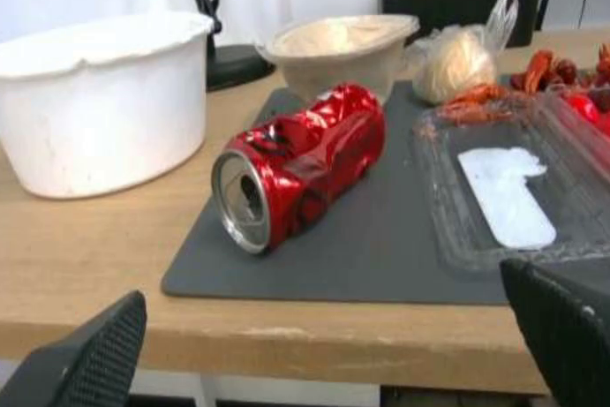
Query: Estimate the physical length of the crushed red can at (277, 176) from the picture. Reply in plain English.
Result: Approximately 14 centimetres.
